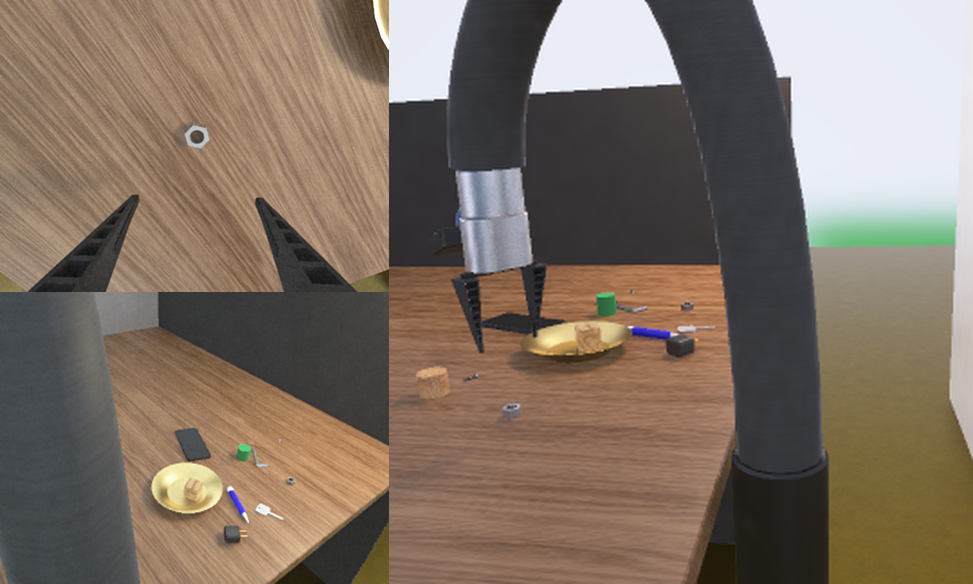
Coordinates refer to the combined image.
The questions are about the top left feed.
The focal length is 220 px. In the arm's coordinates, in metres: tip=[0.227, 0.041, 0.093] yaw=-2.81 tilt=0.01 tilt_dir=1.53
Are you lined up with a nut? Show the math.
Nut: at (194, 141)
Going straight down, the gripper lands at: (198, 146)
Gap right in the image ≈ -0.003 m
Gap up in the image ≈ 0.003 m
Image right, in the arm's axes = (cos(yaw), sin(yaw)) = (cos(-2.81), sin(-2.81)) = (-0.946, -0.326)
Image up, in the arm's axes = (-sin(yaw), cos(yaw)) = (0.326, -0.946)
Move = gap right * image right + gap up * image up = -0.003 * (-0.946, -0.326) + 0.003 * (0.326, -0.946) = (0.004, -0.002) m
Target = tip + move = (0.227, 0.041) + (0.004, -0.002) = (0.231, 0.039) m
Length of the move = sqrt(0.004^2 + (-0.002)^2) = 0.004 m
Lined up (within 0.02 m)? 0.004 < 0.02, so yes
